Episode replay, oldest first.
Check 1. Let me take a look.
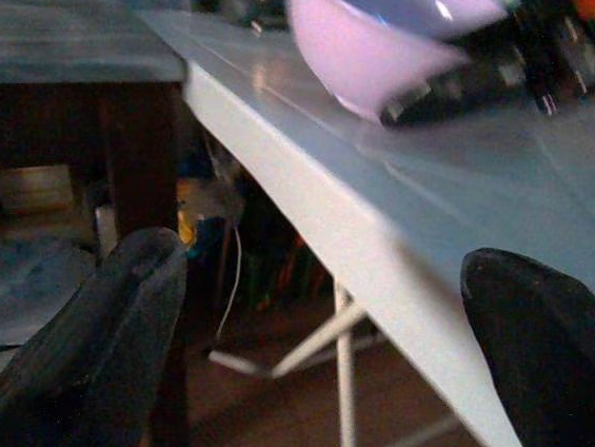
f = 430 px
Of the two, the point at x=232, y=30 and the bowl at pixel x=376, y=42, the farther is the point at x=232, y=30.
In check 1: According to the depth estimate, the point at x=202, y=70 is 33.5 cm from the camera.
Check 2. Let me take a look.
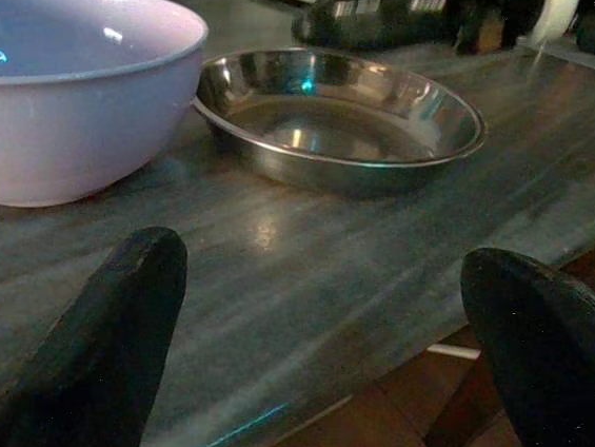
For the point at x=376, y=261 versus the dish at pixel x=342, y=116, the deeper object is the dish at pixel x=342, y=116.
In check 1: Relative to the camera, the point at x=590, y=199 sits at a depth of 20.8 cm.
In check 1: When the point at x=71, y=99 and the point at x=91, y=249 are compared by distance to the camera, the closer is the point at x=71, y=99.
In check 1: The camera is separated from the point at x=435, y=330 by 15.1 cm.
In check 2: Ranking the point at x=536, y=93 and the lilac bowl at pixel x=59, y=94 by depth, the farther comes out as the point at x=536, y=93.
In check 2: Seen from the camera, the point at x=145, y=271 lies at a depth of 7.7 cm.
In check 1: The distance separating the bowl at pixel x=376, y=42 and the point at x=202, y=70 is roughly 18.0 cm.
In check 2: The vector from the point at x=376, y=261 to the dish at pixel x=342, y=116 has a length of 13.6 cm.
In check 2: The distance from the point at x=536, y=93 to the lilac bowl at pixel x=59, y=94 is 44.0 cm.
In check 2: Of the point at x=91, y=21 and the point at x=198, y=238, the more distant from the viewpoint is the point at x=91, y=21.
